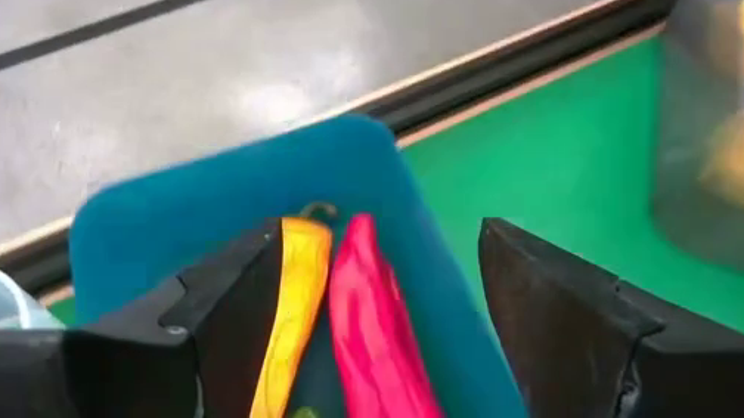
If you stood where the camera is, facing the same way, which way, right or left, would you turn your head to look straight at the blue basket at pixel <158, 219>?
=> left
If one sentence says the blue basket at pixel <158, 219> is not left of centre and another says the blue basket at pixel <158, 219> is not right of centre, which sentence is wrong, the first or the second?
=> the first
